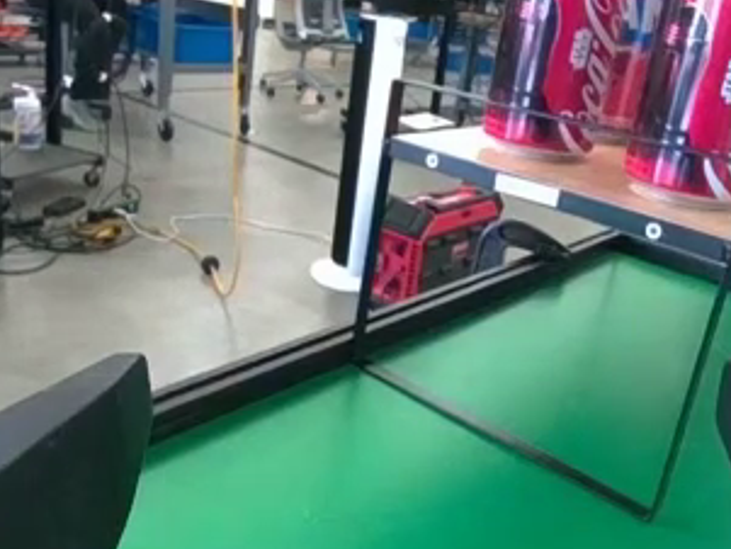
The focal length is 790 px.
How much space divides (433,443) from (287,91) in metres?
4.522

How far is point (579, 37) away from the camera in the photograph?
0.408 m

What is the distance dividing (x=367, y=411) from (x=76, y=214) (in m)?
2.659

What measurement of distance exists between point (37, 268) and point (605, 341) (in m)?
2.182

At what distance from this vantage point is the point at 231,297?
239.9cm

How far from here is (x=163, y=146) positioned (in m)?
3.779

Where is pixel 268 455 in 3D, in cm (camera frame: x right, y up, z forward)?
(-4.8, -8.8, 38.8)

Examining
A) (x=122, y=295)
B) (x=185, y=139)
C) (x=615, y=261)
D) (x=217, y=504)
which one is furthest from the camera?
(x=185, y=139)

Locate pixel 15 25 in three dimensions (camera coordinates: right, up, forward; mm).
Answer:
(-1427, 1016, 3165)

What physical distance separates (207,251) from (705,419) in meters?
2.351

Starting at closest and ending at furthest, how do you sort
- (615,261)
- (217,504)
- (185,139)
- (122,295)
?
(217,504) < (615,261) < (122,295) < (185,139)

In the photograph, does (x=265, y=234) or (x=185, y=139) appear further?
(x=185, y=139)

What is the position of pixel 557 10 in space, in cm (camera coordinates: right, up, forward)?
(9.9, 13.7, 40.3)

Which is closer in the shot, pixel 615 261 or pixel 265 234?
pixel 615 261

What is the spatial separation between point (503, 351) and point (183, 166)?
3208mm

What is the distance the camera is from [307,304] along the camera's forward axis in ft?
8.003

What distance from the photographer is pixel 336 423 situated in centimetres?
41.9

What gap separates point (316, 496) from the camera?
363 mm

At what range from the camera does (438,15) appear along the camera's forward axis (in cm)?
341.0

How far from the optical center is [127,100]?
3884 millimetres

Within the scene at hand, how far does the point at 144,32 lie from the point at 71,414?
3912 millimetres

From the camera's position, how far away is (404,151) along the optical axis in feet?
1.378

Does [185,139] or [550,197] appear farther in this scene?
[185,139]
